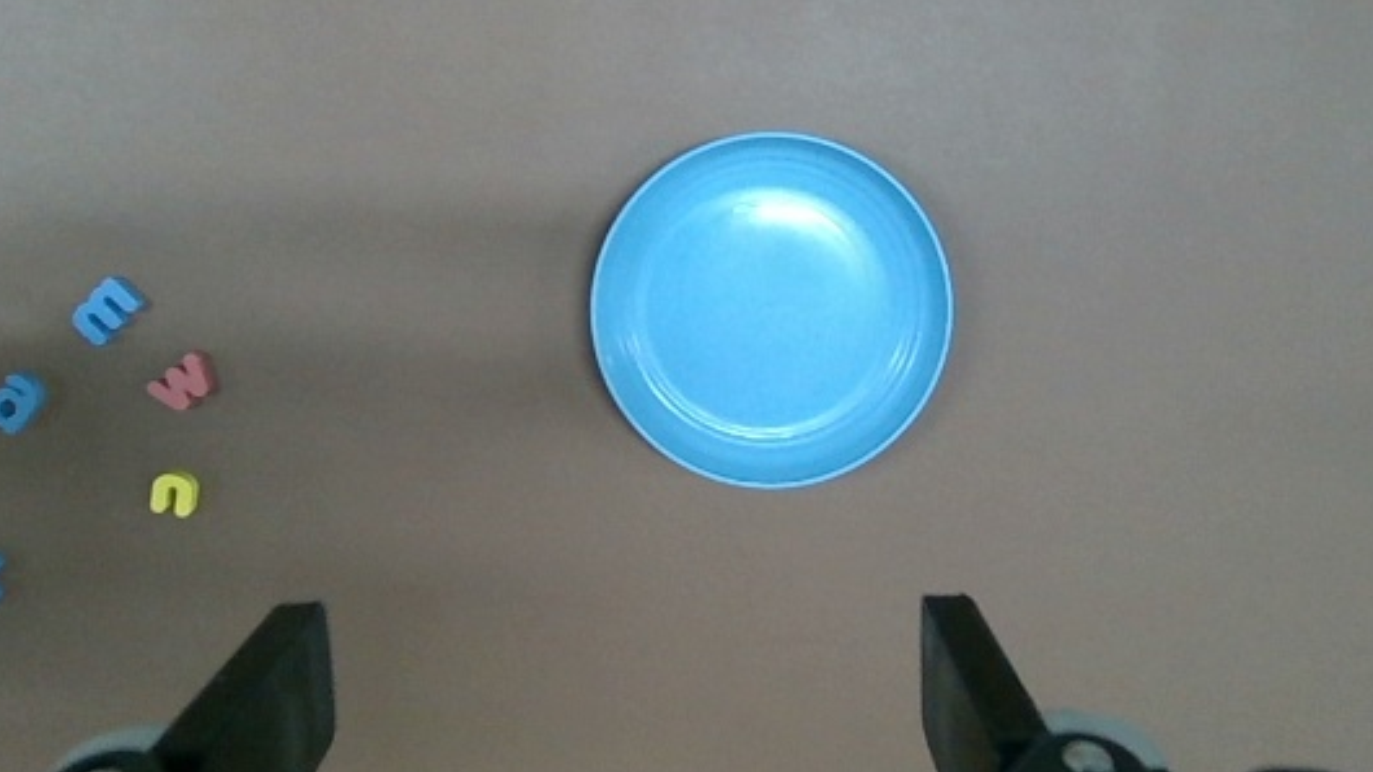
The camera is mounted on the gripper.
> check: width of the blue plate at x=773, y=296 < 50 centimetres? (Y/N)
Y.
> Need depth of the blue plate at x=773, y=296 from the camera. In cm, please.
56.8 centimetres.
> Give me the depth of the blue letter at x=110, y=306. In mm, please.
569 millimetres.
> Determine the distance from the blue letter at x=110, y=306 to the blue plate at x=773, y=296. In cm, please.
37.8 centimetres.
